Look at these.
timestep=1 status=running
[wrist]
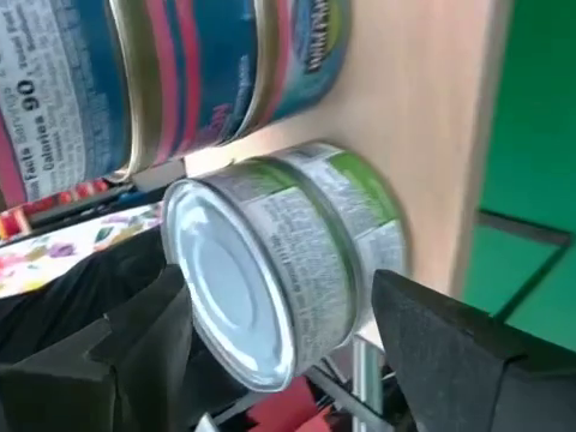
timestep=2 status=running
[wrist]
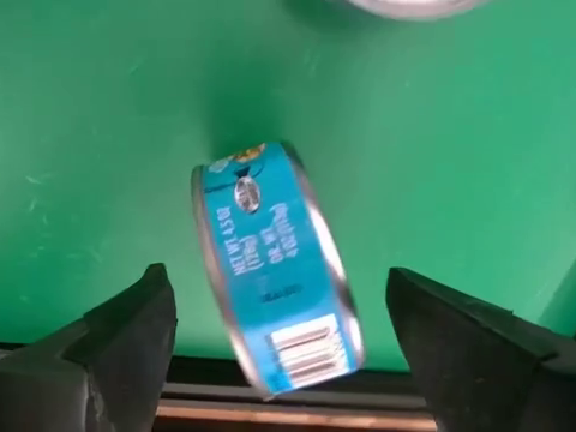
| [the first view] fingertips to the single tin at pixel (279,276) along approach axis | 1.0 centimetres |
